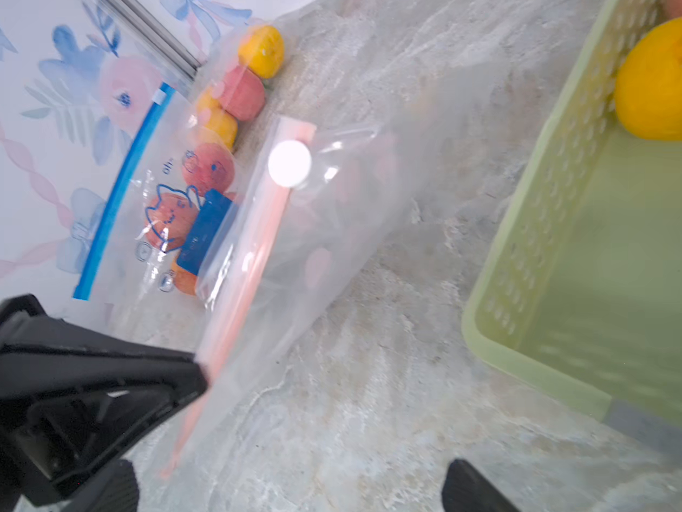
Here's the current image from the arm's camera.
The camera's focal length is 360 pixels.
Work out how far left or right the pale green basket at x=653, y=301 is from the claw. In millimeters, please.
right 207
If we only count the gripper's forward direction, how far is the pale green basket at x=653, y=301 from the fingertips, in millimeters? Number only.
120
